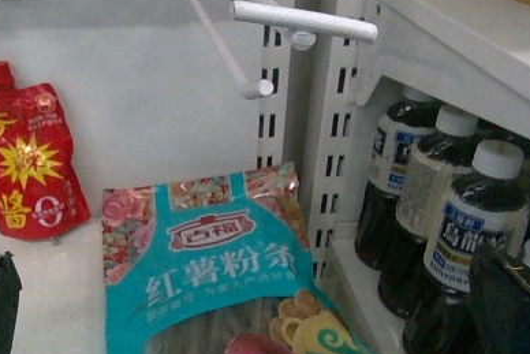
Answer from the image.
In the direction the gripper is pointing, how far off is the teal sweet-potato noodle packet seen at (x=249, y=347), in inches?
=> 6.8
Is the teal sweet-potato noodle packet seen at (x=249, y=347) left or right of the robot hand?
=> right
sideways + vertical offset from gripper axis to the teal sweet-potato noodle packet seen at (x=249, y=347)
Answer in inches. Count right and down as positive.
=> 1.3, 8.9
